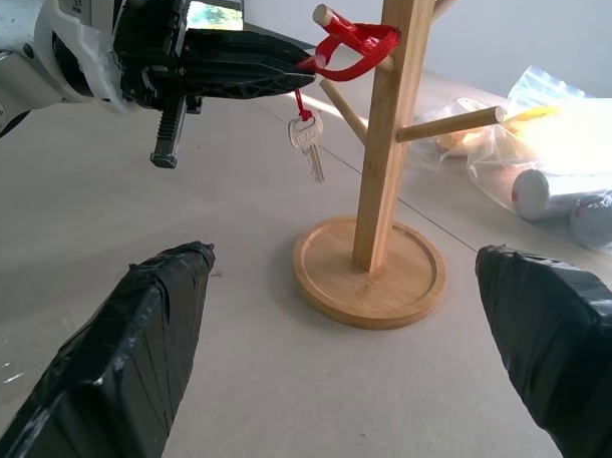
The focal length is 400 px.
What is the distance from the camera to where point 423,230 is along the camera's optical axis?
377mm

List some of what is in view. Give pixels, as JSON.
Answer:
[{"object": "silvery key", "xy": [309, 149]}]

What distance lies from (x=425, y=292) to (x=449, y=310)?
2.2cm

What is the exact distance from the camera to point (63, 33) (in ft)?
0.627

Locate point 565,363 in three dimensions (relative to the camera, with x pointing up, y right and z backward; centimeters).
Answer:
(-2.3, 4.5, -6.8)

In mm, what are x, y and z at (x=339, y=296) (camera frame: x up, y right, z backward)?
(-49, 24, -289)

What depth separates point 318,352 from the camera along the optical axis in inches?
10.28

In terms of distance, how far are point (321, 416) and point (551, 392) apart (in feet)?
0.582

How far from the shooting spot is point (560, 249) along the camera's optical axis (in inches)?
14.23

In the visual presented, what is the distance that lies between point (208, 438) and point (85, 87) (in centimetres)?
21.5

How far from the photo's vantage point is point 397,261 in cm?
32.0

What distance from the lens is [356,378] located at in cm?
24.8

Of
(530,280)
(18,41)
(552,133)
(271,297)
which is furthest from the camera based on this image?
(552,133)

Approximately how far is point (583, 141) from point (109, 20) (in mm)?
433

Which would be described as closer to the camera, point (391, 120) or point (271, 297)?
point (391, 120)

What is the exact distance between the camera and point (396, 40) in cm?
20.5

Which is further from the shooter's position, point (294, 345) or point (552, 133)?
point (552, 133)

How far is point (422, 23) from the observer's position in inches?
8.27
